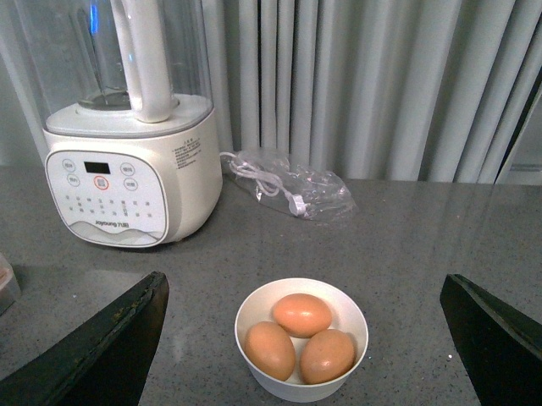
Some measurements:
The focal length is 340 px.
[request] Euclidean distance, fingertips → the white bowl at (255,310)? A rough figure will do.
[reply] It's 25 cm.
